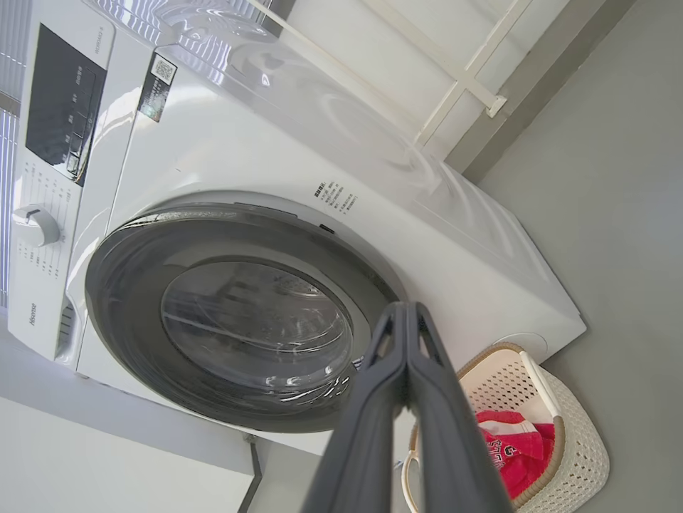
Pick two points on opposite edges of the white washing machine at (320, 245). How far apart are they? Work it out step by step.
True span ≈ 85.1 cm
Endpoints: (19, 147), (582, 331)
Span in the image = √((582 − 19)² + (331 − 147)²) = 592 px
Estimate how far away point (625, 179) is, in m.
0.71
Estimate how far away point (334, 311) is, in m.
0.59
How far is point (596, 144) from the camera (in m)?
0.84
